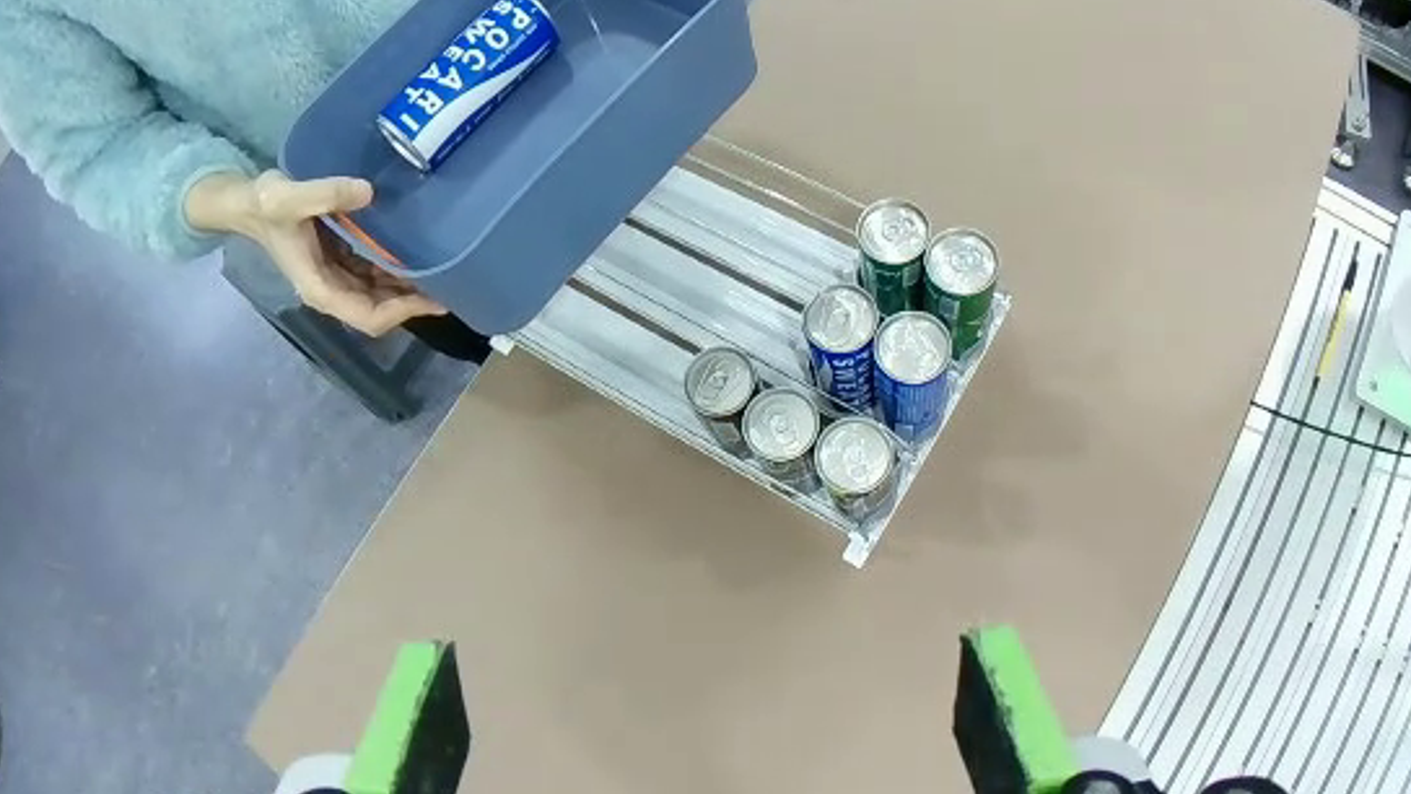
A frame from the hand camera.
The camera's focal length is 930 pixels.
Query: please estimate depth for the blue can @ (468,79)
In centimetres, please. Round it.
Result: 61
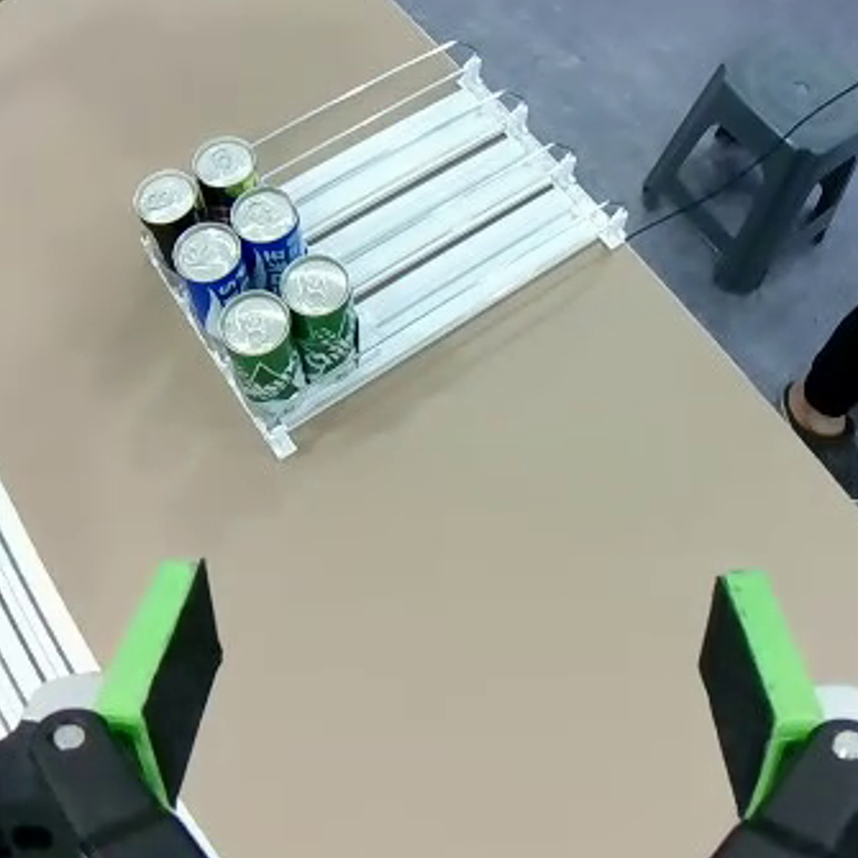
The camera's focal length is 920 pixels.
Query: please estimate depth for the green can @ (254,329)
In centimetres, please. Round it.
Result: 65
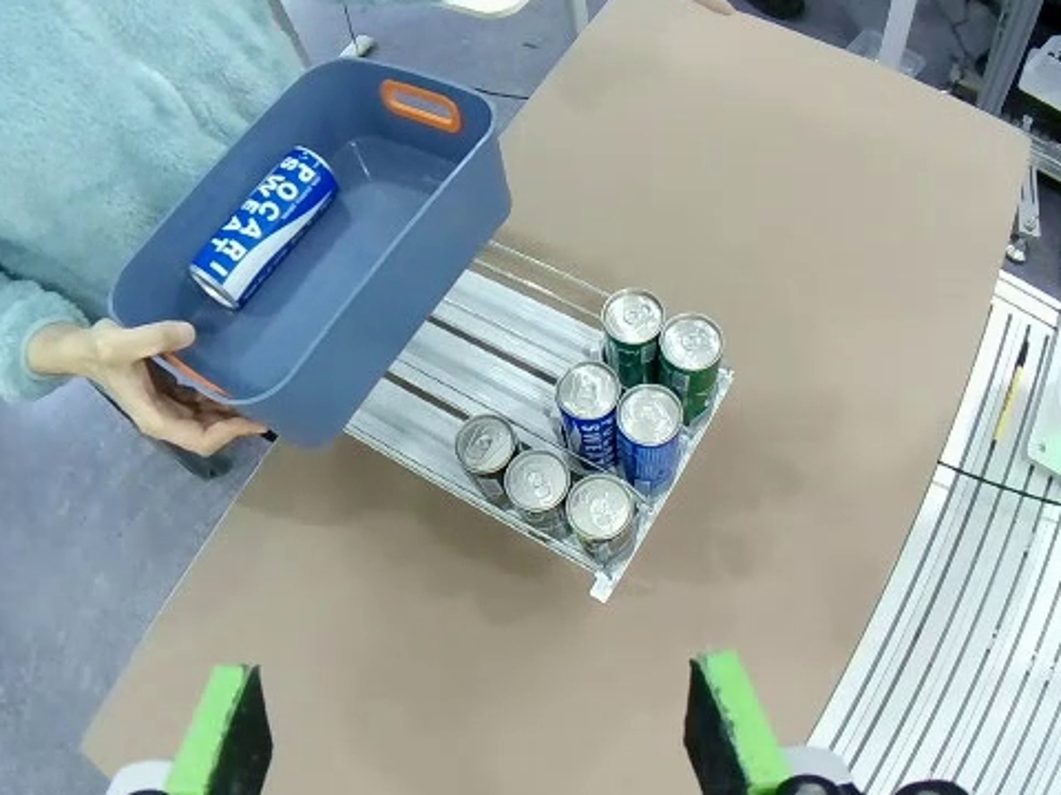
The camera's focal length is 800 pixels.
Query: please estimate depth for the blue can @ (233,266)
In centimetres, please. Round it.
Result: 60
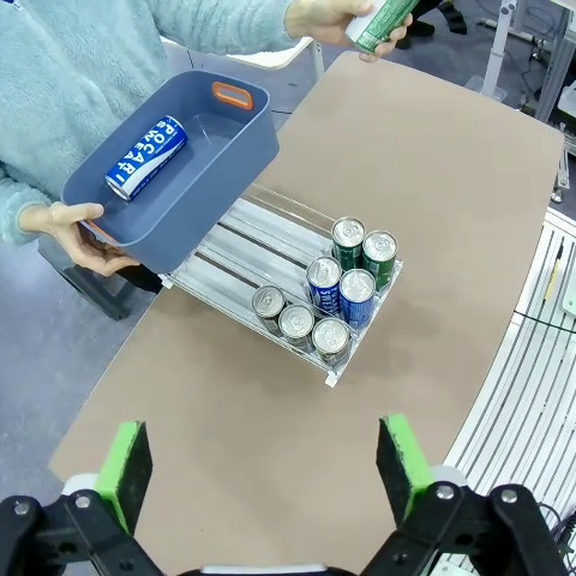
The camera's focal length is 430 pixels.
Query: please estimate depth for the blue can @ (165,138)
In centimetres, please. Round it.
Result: 60
